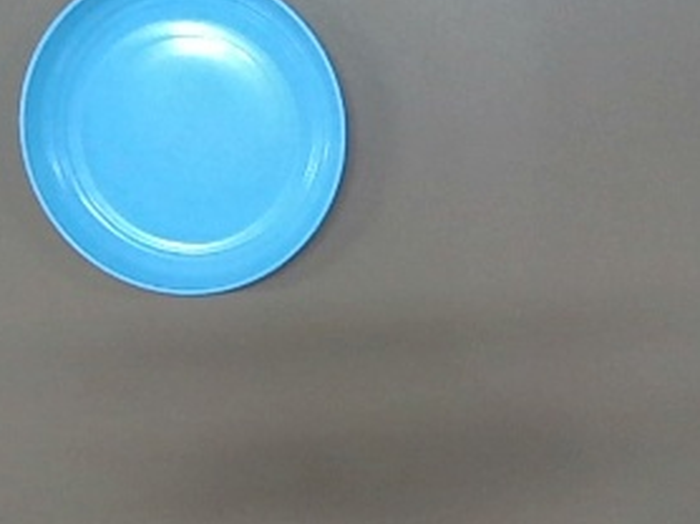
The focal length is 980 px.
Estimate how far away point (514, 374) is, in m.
0.644
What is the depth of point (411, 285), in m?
0.631
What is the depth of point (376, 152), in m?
0.611
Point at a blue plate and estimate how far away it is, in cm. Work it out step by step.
Position in the image: (180, 99)
Edges: (21, 128), (343, 128)
Span in pixels = 343 - 21 = 322 px
True span ≈ 19.5 cm
Depth = focal length * true span / span in pixels = 980 * 19.5 / 322 = 59.3 cm
